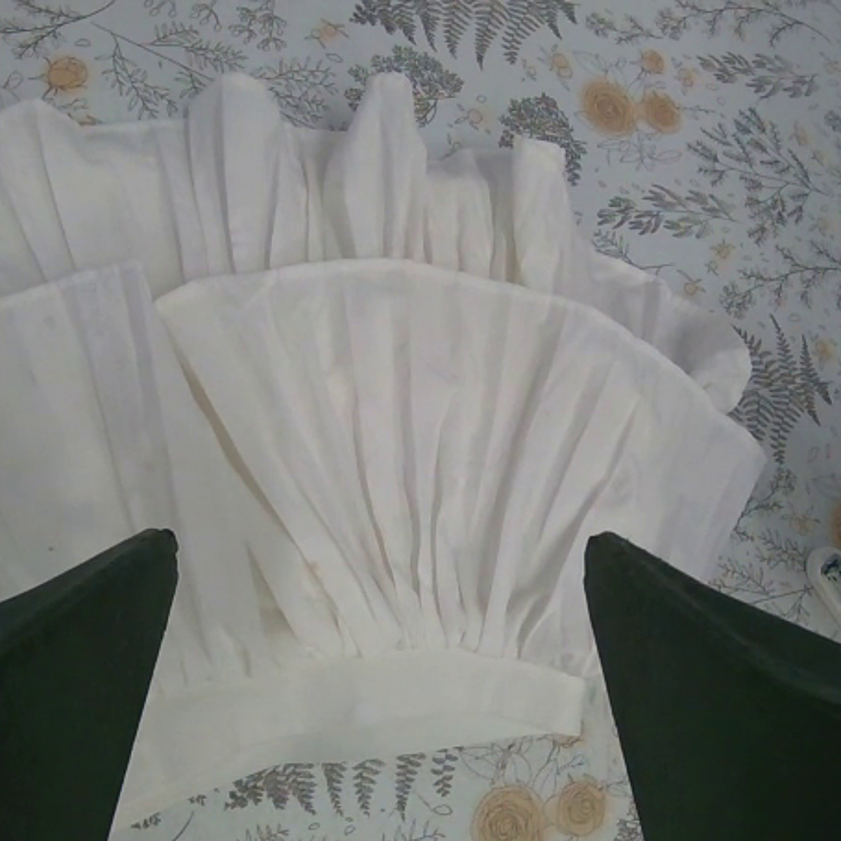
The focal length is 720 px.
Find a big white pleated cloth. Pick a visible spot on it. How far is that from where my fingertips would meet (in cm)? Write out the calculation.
Where the fingertips would meet: pixel (376, 543), depth ≈ 14.9 cm
Big white pleated cloth: pixel (383, 438), depth ≈ 32.9 cm
Ahead = object depth − fingertip depth = 32.9 − 14.9 = 18.0 cm
Right of the fingertips ≈ -0.1 cm
Down from the fingertips ≈ -2.5 cm
Total distance = √(ahead² + right² + down²) = √(18.0² + (-0.1)² + (-2.5)²) = 18.2 cm
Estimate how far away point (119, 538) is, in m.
0.279
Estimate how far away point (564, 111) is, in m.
0.447
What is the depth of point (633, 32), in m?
0.478
